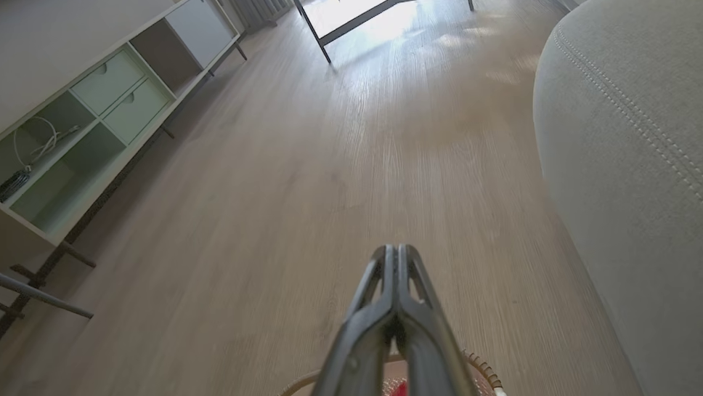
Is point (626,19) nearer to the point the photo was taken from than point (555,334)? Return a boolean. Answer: True
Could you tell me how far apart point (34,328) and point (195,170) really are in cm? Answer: 75.0 centimeters
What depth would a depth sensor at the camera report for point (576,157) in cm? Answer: 34.7 centimeters
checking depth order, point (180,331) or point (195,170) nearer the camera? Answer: Point (180,331)
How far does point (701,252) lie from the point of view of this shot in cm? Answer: 18.9 centimeters
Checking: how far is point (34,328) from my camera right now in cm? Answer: 129.3 centimeters
